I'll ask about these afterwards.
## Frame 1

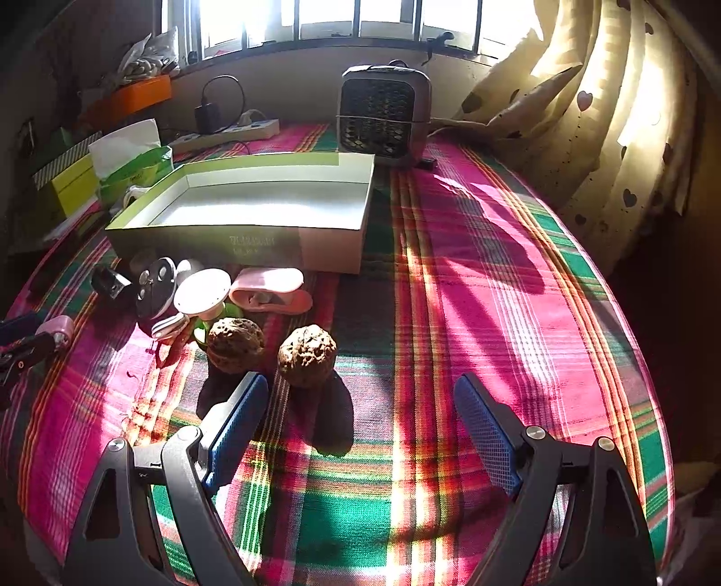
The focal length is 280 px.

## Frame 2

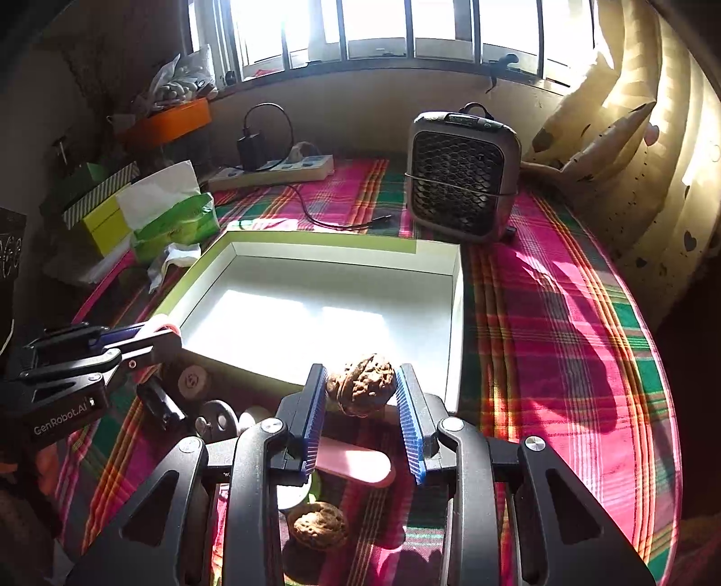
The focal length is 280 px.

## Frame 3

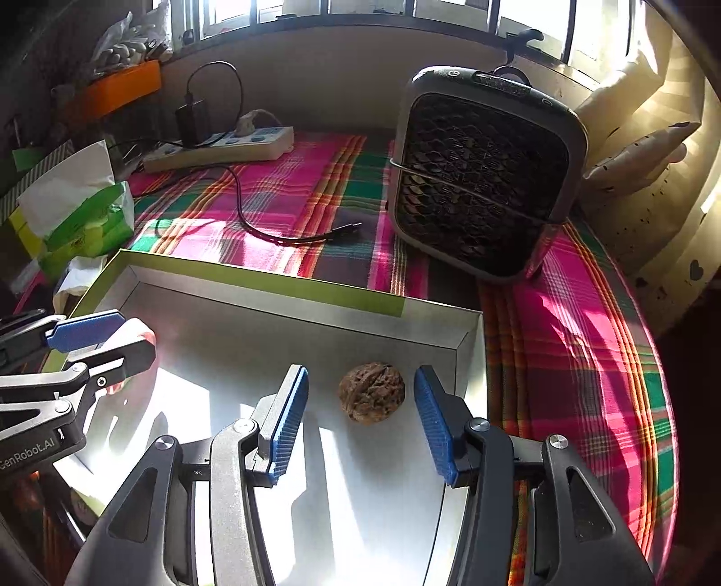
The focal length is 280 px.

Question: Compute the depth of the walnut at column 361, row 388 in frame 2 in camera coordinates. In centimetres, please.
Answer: Around 10.8 cm.

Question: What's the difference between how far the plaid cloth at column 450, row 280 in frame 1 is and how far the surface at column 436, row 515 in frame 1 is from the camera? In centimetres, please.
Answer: Around 9.7 cm.

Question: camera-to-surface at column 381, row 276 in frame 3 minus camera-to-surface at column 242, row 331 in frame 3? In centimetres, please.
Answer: Around 3.1 cm.

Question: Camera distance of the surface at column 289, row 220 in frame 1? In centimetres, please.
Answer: Around 22.7 cm.

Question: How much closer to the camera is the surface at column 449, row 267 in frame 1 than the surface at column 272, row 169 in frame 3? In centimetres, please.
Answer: 9.5 cm.

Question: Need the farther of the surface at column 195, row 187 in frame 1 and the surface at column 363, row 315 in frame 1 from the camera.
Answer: The surface at column 195, row 187 in frame 1.

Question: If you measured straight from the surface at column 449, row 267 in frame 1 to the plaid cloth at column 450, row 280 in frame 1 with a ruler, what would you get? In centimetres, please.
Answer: Around 1.5 cm.

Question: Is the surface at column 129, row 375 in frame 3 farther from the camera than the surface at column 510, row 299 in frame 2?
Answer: No.

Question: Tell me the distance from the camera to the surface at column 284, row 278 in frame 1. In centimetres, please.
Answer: Around 14.9 cm.

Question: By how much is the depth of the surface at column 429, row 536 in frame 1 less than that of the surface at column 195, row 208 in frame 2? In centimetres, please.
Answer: 24.7 cm.

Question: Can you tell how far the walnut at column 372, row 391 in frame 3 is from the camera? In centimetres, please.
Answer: Around 11.1 cm.

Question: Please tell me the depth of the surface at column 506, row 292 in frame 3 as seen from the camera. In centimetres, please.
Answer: Around 18.0 cm.

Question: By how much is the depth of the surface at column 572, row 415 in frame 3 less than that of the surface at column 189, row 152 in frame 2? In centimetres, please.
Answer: 41.2 cm.

